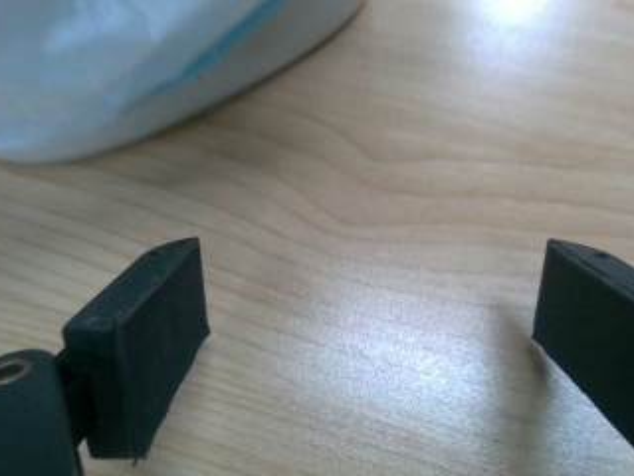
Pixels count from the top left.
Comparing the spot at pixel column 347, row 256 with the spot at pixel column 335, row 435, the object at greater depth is the spot at pixel column 347, row 256.
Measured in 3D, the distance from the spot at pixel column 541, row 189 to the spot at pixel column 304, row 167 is 2.8 inches.
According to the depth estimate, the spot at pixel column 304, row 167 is 5.3 inches from the camera.
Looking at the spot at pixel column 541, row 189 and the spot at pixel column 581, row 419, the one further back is the spot at pixel column 541, row 189.
